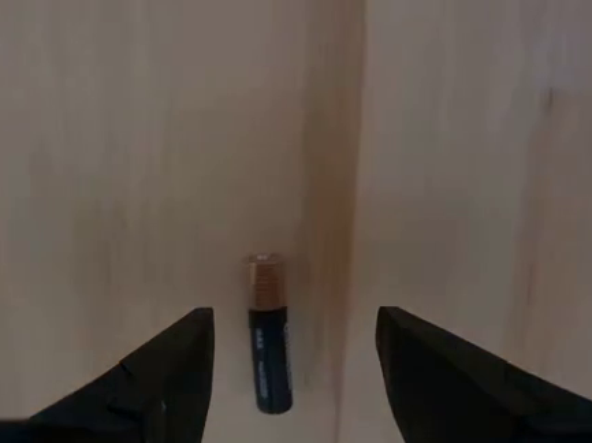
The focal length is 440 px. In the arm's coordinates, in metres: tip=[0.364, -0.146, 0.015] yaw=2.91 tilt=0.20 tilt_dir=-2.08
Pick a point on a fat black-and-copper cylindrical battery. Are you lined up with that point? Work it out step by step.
Fat black-and-copper cylindrical battery: pixel (268, 312)
Going straight down, the gripper lands at: (288, 317)
Error right in the image ≈ -0.005 m
Error up in the image ≈ 0.002 m
Image right, in the arm's axes = (cos(yaw), sin(yaw)) = (cos(2.91), sin(2.91)) = (-0.973, 0.230)
Image up, in the arm's axes = (-sin(yaw), cos(yaw)) = (-0.230, -0.973)
Move = error right × image right + error up × image up = -0.005 × (-0.973, 0.230) + 0.002 × (-0.230, -0.973) = (0.004, -0.003) m
New position = tip + move = (0.364, -0.146) + (0.004, -0.003) = (0.368, -0.149) m
Distance to move = √(0.004² + (-0.003)²) = 0.005 m
Lined up (within 0.02 m)? 0.005 < 0.02, so yes
